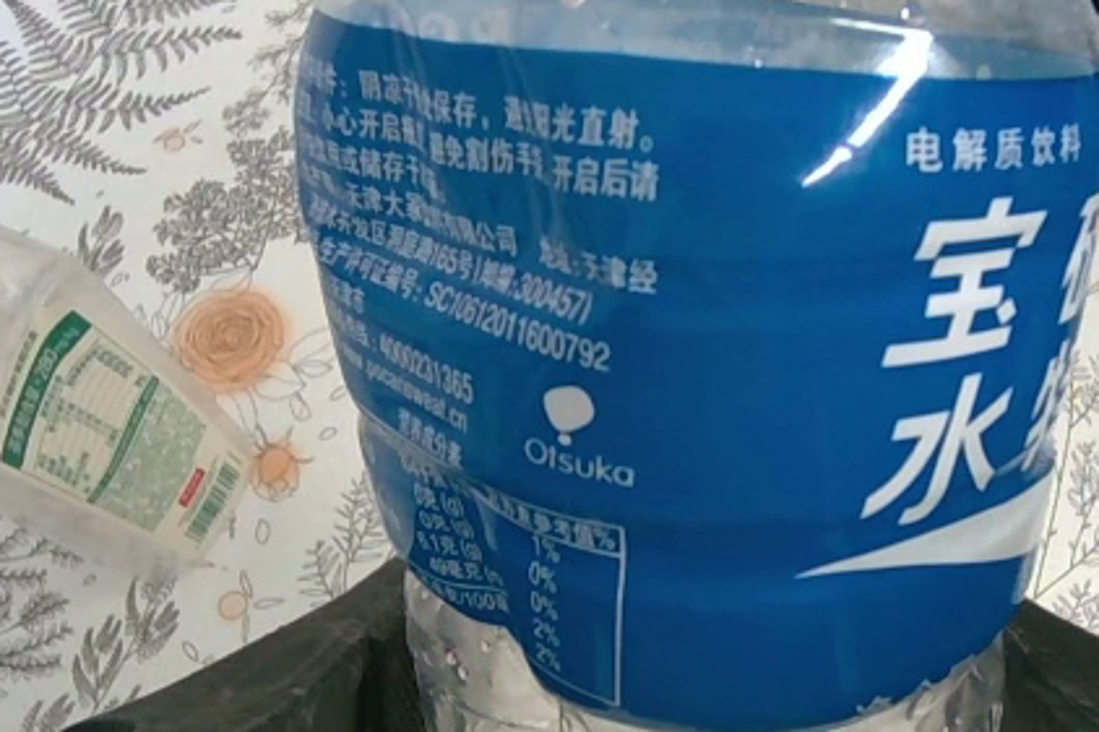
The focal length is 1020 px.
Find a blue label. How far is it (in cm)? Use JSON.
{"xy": [704, 337], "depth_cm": 6.0}
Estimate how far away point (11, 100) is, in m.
0.401
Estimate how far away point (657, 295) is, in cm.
5.9
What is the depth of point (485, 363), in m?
0.065
